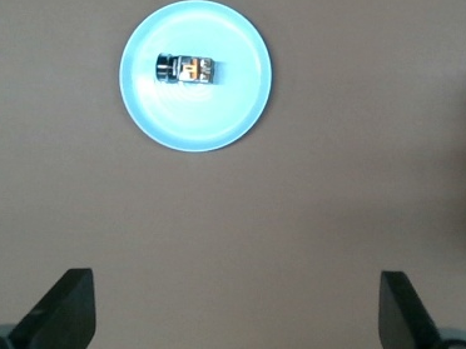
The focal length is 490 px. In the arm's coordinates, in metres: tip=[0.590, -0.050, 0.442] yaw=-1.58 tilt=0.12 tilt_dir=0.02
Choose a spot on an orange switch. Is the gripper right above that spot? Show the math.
Orange switch: at (189, 70)
Going straight down, the gripper lands at: (261, 176)
Gap right in the picture: about -0.082 m
Gap up in the picture: about 0.130 m
Picture right, in the arm's axes = (cos(yaw), sin(yaw)) = (cos(-1.58), sin(-1.58)) = (-0.009, -1.000)
Picture up, in the arm's axes = (-sin(yaw), cos(yaw)) = (1.000, -0.009)
Move = gap right * picture right + gap up * picture up = -0.082 * (-0.009, -1.000) + 0.130 * (1.000, -0.009) = (0.131, 0.081) m
New position = tip + move = (0.590, -0.050) + (0.131, 0.081) = (0.721, 0.031) m
Distance to move = sqrt(0.131^2 + 0.081^2) = 0.154 m
Lined up (within 0.02 m)? 0.154 >= 0.02, so no
